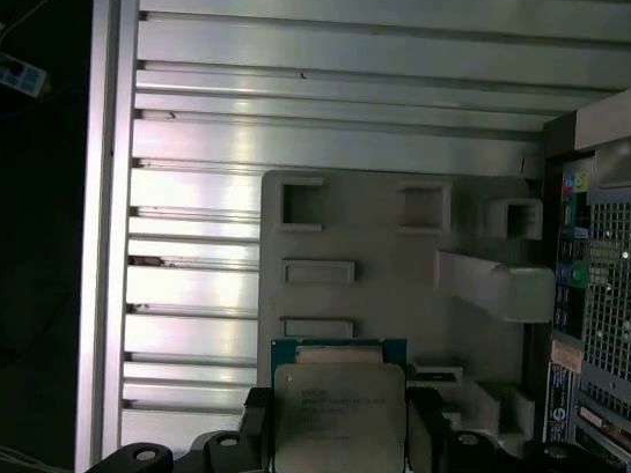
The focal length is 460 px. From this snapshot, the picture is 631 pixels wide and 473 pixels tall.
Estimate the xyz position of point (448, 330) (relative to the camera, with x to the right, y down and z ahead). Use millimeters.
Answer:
(108, 76, 375)

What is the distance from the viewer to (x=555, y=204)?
0.362 meters

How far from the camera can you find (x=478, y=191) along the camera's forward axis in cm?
37.1

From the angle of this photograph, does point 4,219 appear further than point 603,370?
Yes

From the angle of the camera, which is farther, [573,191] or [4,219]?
[4,219]

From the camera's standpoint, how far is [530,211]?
0.340 metres

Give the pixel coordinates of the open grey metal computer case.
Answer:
[624,294]

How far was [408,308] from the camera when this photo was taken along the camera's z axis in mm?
373

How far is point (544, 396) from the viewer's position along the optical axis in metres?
0.369

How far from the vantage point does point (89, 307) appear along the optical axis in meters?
0.369

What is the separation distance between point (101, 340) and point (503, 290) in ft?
1.021

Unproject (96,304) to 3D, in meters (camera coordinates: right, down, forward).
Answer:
(-0.178, 0.055, 0.369)

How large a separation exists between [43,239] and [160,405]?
97.6cm

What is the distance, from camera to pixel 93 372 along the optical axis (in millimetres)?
371

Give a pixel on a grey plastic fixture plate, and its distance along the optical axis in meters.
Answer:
[381, 246], 0.370 meters

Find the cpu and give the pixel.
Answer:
(339, 425)

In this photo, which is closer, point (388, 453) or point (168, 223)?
point (388, 453)

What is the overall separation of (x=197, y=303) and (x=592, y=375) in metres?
0.295

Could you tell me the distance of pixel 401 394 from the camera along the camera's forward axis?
0.151 metres

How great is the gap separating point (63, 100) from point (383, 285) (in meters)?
1.118

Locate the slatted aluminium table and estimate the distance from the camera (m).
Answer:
(346, 60), 0.371 m
